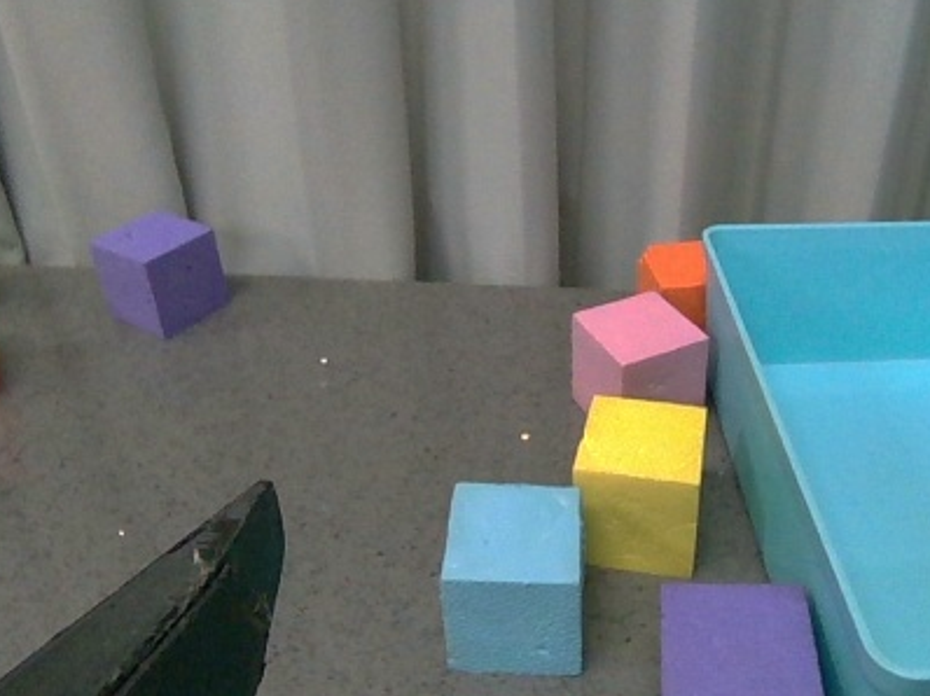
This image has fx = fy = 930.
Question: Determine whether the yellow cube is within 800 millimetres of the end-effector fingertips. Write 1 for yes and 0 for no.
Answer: 1

